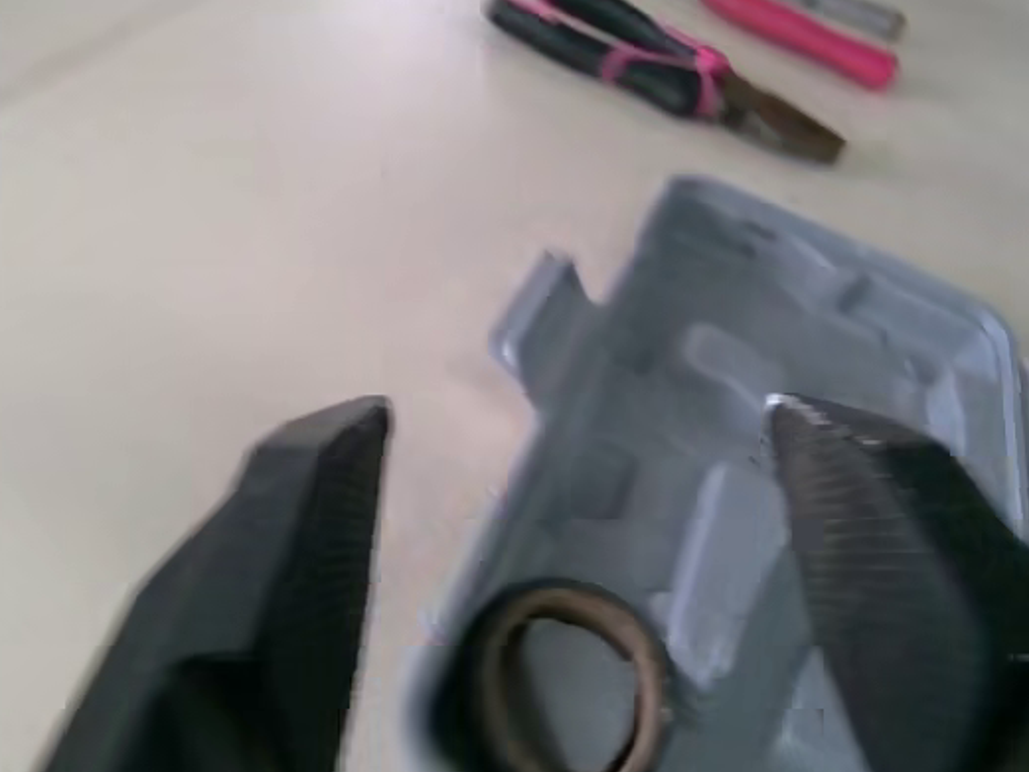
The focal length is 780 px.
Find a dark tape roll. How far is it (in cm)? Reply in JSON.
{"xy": [528, 771], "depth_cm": 13.8}
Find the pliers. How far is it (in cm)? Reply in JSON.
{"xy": [650, 60], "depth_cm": 31.2}
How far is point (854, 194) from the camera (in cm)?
30.9
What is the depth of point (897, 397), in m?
0.24
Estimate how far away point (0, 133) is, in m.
0.23
